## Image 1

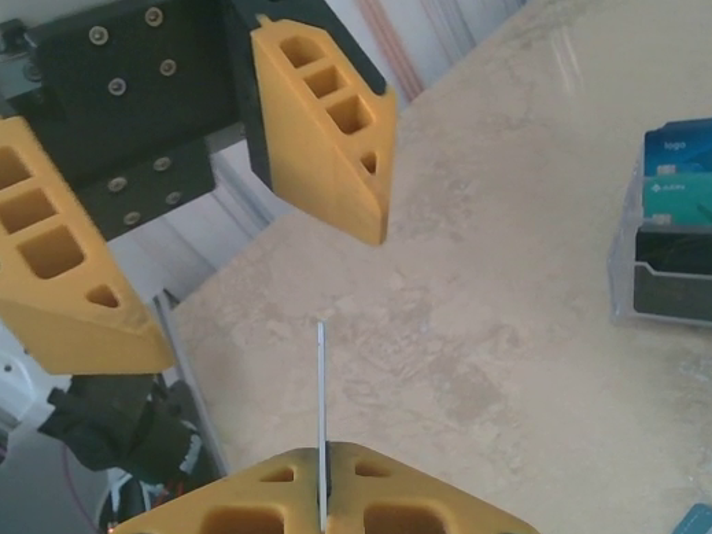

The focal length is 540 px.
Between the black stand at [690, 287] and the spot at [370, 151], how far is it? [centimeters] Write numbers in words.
Twenty-nine centimetres
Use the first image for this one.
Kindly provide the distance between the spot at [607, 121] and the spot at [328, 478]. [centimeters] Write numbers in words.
Fifty-four centimetres
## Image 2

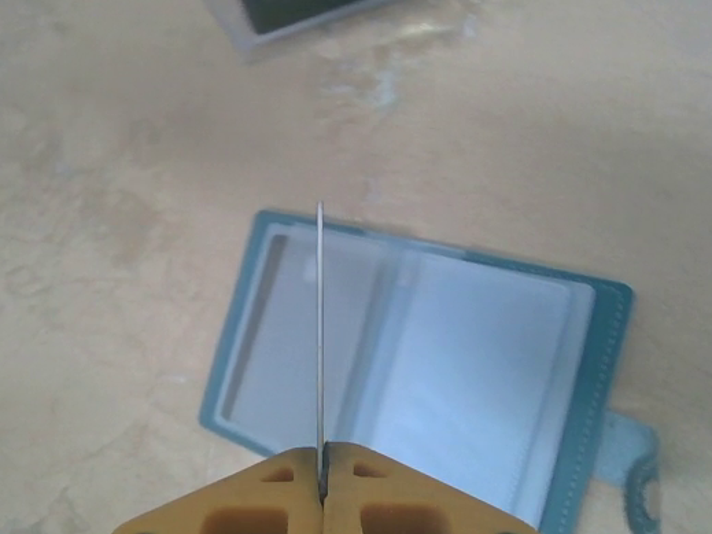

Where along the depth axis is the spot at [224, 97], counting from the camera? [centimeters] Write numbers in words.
Twenty-eight centimetres
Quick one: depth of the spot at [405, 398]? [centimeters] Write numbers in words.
Twenty centimetres
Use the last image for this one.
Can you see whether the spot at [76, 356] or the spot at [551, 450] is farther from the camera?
The spot at [76, 356]
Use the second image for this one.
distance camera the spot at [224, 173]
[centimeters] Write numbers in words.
Twenty-seven centimetres
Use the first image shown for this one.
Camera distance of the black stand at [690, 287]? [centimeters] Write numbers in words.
Thirty-four centimetres
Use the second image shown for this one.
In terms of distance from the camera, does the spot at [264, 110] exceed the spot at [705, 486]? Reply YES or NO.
YES
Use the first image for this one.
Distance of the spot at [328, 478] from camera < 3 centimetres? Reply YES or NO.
NO
